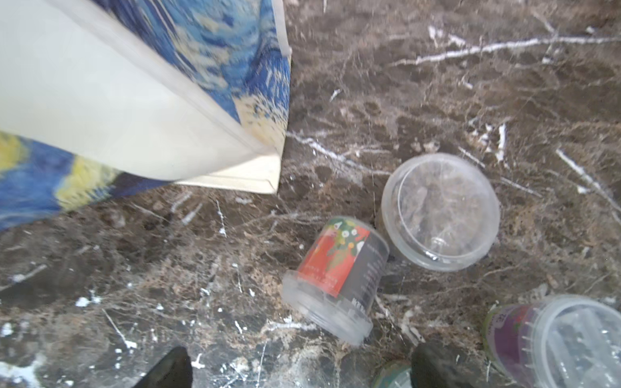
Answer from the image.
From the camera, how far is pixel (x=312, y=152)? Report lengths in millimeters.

Approx. 270mm

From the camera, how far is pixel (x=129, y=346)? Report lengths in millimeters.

Approx. 211mm

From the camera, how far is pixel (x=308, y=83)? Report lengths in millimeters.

Approx. 294mm

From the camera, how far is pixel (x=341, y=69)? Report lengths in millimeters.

Approx. 301mm

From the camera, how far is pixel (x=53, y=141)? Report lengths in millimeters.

Approx. 114mm

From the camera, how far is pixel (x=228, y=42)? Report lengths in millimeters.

Approx. 199mm

